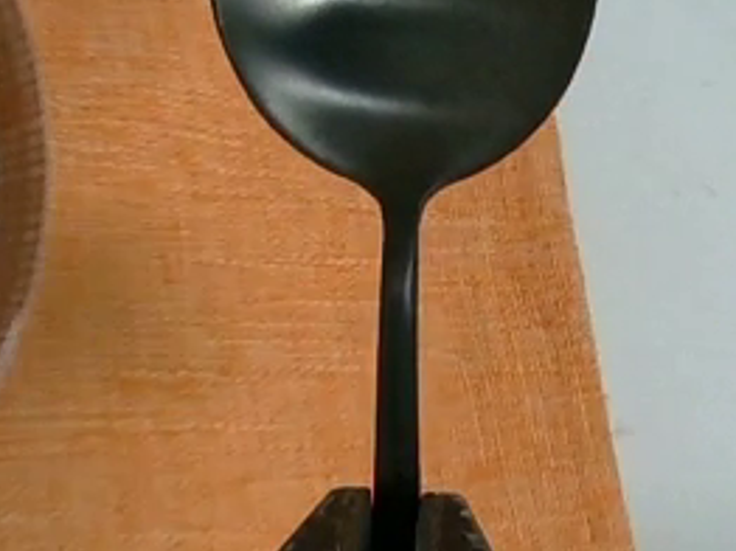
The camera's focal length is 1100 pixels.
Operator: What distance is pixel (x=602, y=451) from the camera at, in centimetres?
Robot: 27.4cm.
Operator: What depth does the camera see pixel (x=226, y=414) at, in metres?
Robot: Close to 0.249m.
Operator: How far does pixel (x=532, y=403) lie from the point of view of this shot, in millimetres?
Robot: Approximately 274mm.
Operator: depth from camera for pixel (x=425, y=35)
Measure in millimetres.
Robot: It's roughly 138mm from the lens.
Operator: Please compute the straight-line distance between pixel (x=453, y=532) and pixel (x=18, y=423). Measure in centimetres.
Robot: Around 13.6cm, point to point.
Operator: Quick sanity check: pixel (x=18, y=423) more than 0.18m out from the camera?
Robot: Yes.
